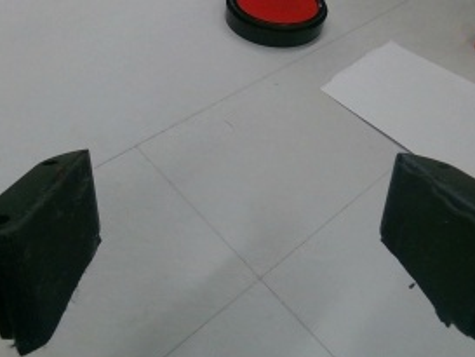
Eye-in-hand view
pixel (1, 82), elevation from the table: 0.0 cm
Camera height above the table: 14.6 cm
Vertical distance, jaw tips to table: 5.9 cm
